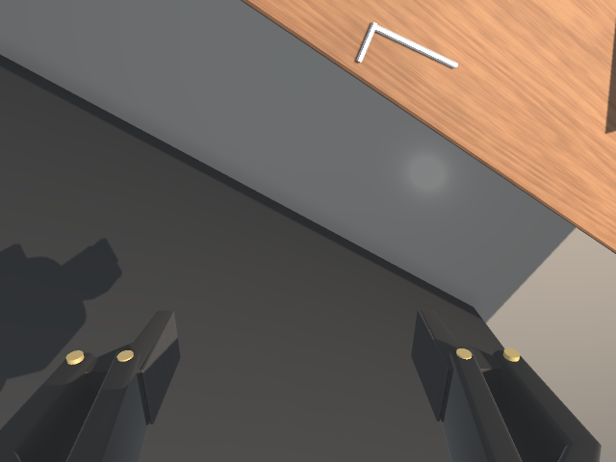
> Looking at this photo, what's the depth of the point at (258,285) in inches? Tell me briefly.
Roughly 24.8 in from the viewpoint.
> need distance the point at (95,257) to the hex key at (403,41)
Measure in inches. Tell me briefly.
~16.4 in
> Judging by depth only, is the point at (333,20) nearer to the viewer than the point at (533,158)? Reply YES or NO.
YES
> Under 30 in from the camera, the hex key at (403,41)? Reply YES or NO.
YES
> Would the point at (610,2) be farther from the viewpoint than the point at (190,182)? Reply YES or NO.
NO
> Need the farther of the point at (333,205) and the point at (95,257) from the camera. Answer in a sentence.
The more distant is the point at (333,205).
